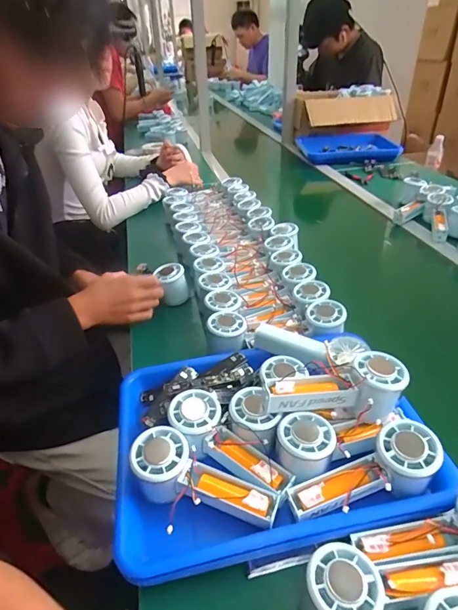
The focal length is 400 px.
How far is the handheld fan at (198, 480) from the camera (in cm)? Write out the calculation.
Opposite edges: (134, 440), (269, 528)
True size: about 16.1 cm
Size in the image = sqrt((269 - 134)^2 + (528 - 440)^2) = 161 px
Depth = focal length * true size / size in the image = 400 * 16.1 / 161 = 40.0 cm
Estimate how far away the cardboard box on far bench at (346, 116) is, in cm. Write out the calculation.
Opposite edges: (293, 113), (399, 113)
True size: about 41.7 cm
Size in the image = 399 - 293 = 106 px
Depth = focal length * true size / size in the image = 400 * 41.7 / 106 = 157.4 cm
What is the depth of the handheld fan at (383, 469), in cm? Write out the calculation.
Opposite edges: (296, 519), (429, 429)
True size: about 15.8 cm
Size in the image = sqrt((429 - 296)^2 + (519 - 429)^2) = 161 px
Depth = focal length * true size / size in the image = 400 * 15.8 / 161 = 39.3 cm
